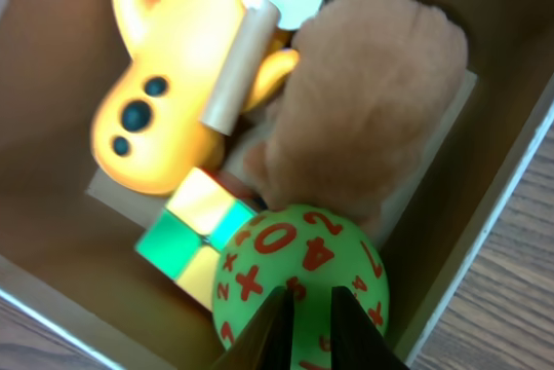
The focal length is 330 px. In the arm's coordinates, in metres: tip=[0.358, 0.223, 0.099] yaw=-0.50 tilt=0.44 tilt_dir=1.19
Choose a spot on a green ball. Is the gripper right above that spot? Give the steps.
Green ball: at (301, 250)
Spot straight below the gripper: (305, 302)
Error right in the picture ≈ -0.003 m
Error up in the picture ≈ 0.013 m
Picture right, in the arm's axes = (cos(yaw), sin(yaw)) = (cos(-0.50), sin(-0.50)) = (0.878, -0.479)
Picture up, in the arm's axes = (-sin(yaw), cos(yaw)) = (0.479, 0.878)
Move = error right × picture right + error up × picture up = -0.003 × (0.878, -0.479) + 0.013 × (0.479, 0.878) = (0.004, 0.013) m
Target = tip + move = (0.358, 0.223) + (0.004, 0.013) = (0.362, 0.236) m
Distance to move = √(0.004² + 0.013²) = 0.014 m
Lined up (within 0.02 m)? 0.014 < 0.02, so yes
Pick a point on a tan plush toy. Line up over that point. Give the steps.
Tan plush toy: at (376, 78)
Spot straight below the gripper: (305, 302)
Error right in the picture ≈ 0.022 m
Error up in the picture ≈ 0.070 m
Picture right, in the arm's axes = (cos(yaw), sin(yaw)) = (cos(-0.50), sin(-0.50)) = (0.878, -0.479)
Picture up, in the arm's axes = (-sin(yaw), cos(yaw)) = (0.479, 0.878)
Move = error right × picture right + error up × picture up = 0.022 × (0.878, -0.479) + 0.070 × (0.479, 0.878) = (0.053, 0.051) m
Target = tip + move = (0.358, 0.223) + (0.053, 0.051) = (0.411, 0.274) m
Distance to move = √(0.053² + 0.051²) = 0.074 m
Lined up to begin with (within 0.02 m)? 0.074 ≥ 0.02, so no
